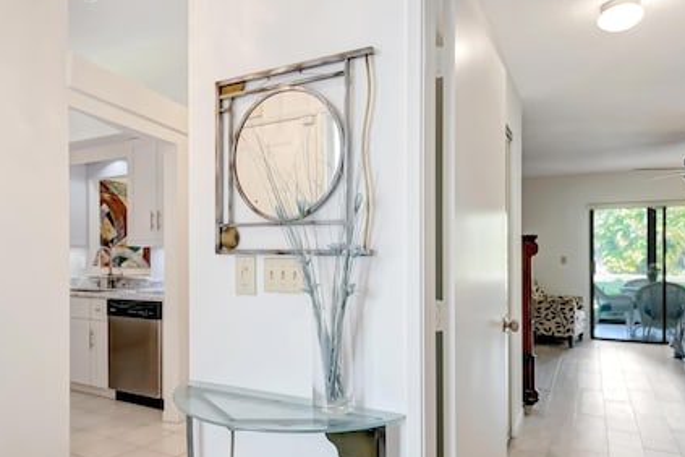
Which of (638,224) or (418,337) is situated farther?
(638,224)

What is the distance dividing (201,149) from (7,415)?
1.76 meters

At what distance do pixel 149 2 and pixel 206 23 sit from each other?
68.7 inches

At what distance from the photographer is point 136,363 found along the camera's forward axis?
12.7 ft

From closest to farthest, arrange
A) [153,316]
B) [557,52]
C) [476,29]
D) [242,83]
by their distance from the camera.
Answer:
1. [242,83]
2. [476,29]
3. [557,52]
4. [153,316]

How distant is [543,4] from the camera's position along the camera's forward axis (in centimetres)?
254

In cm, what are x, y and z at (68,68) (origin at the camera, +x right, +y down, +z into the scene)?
(-150, -87, 267)

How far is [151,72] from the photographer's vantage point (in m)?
4.25

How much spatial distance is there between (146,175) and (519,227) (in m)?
3.05

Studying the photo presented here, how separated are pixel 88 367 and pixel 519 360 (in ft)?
11.5

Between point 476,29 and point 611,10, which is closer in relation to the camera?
point 476,29

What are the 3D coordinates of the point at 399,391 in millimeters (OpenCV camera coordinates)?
(155, 456, 1390)

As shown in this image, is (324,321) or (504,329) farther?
(504,329)

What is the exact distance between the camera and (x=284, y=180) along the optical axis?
1.58 metres

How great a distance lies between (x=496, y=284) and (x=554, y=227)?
20.8 feet

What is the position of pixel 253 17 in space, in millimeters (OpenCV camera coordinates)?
(-302, -703, 1691)

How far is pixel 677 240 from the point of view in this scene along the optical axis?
7350 mm

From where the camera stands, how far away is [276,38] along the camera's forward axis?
64.6 inches

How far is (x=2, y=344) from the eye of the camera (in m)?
2.31

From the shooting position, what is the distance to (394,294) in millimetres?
1419

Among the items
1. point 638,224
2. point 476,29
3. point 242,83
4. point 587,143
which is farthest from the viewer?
point 638,224

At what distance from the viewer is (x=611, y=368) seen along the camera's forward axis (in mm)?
5685

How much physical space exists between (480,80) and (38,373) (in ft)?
8.32
